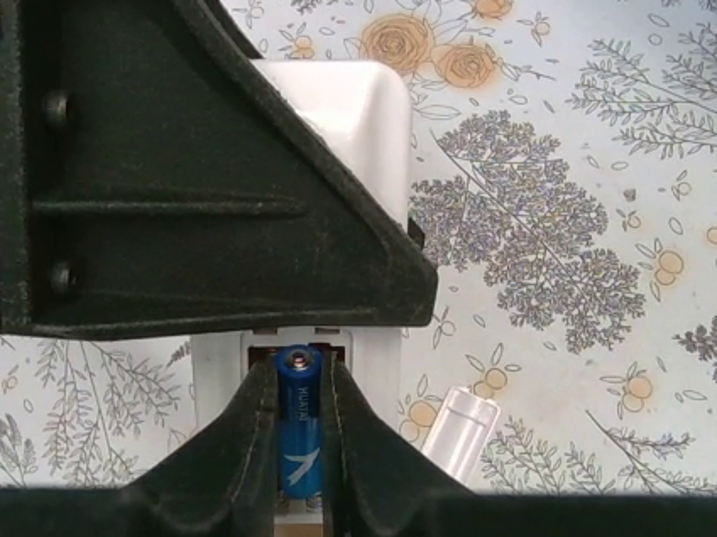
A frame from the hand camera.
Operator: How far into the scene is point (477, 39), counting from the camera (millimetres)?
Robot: Estimated at 361 millimetres.
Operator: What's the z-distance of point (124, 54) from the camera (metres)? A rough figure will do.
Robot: Its depth is about 0.11 metres.
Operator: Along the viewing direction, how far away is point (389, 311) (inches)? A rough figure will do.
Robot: Maybe 5 inches.
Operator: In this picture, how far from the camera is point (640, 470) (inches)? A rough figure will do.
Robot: Point (640, 470) sits about 11 inches away.
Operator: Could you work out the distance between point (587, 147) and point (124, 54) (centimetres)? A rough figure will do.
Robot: Looks like 27 centimetres.
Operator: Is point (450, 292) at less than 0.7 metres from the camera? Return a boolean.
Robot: true
